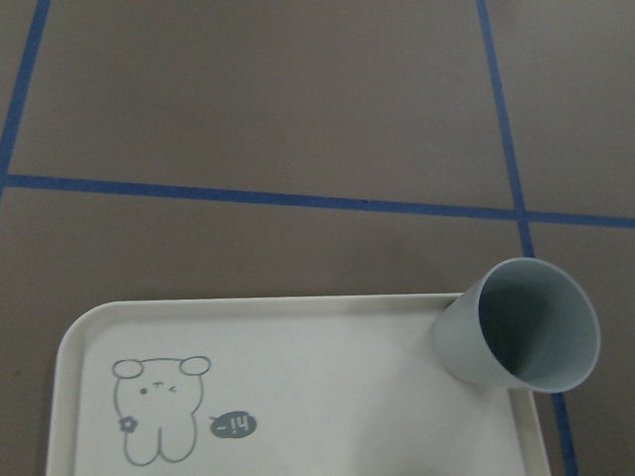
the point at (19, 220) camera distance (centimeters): 31.6
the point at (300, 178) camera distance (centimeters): 36.5
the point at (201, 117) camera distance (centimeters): 36.9
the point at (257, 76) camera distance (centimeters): 39.3
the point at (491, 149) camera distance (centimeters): 40.8
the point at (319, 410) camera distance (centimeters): 30.5
